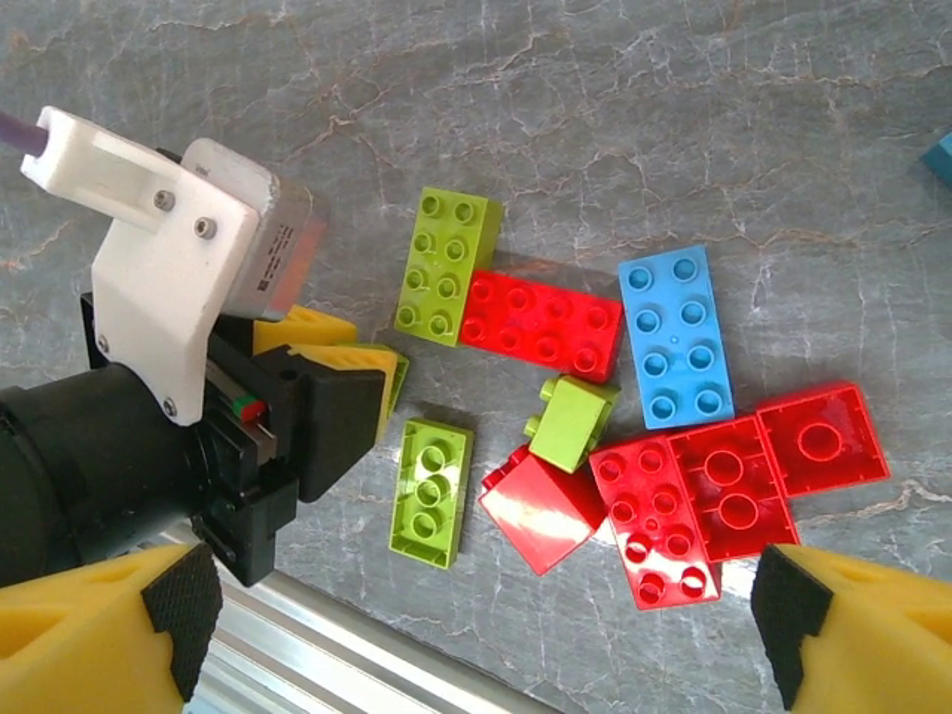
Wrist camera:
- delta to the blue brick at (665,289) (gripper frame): right by 6.6 cm, then up by 0.0 cm, then forward by 13.2 cm
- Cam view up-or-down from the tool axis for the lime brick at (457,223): up
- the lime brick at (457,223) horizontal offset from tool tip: left by 1.1 cm
